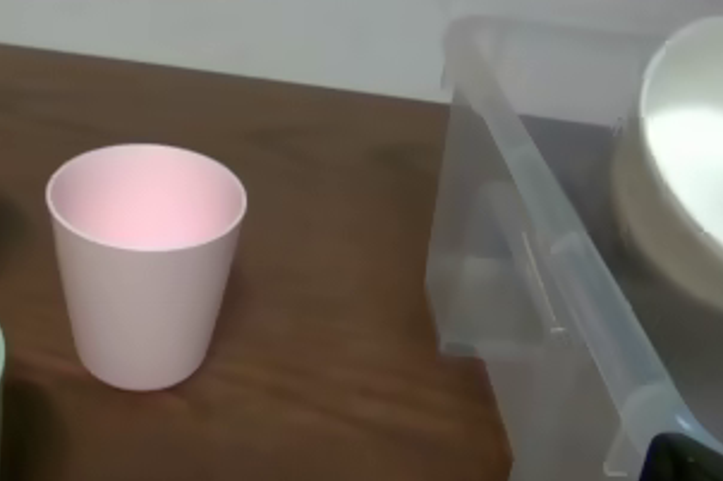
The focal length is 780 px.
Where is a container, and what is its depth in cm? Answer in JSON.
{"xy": [618, 367], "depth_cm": 16.8}
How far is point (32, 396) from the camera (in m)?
0.323
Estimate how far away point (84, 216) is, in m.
0.325
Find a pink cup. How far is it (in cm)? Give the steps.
Pixel: (144, 202)
Edges: (137, 144), (179, 380)
Apparent span = sqrt((179 - 137)^2 + (380 - 144)^2) = 240 px
Real span: about 10.1 cm
Depth = focal length * real span / apparent span = 780 * 10.1 / 240 = 32.8 cm
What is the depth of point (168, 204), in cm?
34.1
